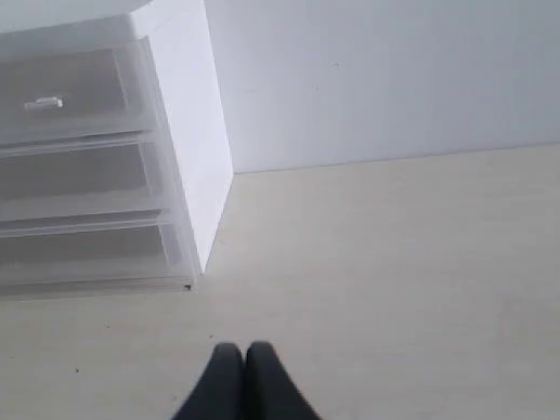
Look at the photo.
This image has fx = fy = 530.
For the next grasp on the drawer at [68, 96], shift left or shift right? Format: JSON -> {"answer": "left"}
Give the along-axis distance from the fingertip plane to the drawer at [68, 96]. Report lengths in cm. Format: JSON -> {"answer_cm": 33}
